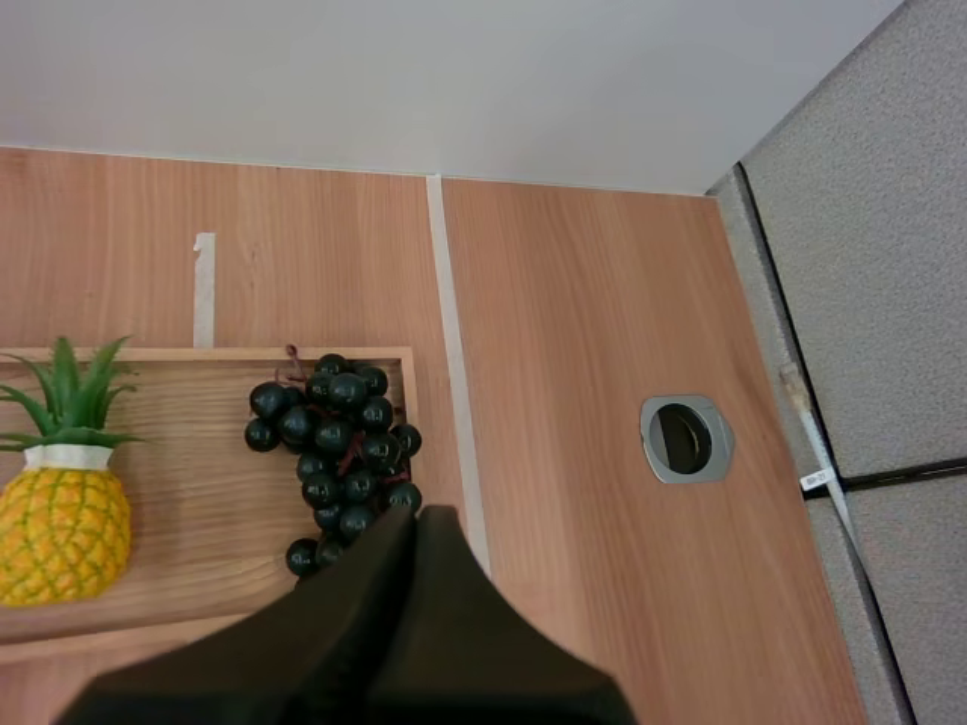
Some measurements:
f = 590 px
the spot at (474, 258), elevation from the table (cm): 0
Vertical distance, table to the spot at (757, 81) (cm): 13
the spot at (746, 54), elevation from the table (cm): 15
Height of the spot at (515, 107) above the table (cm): 8
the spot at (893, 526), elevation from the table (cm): 7
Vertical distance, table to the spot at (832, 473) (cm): 4
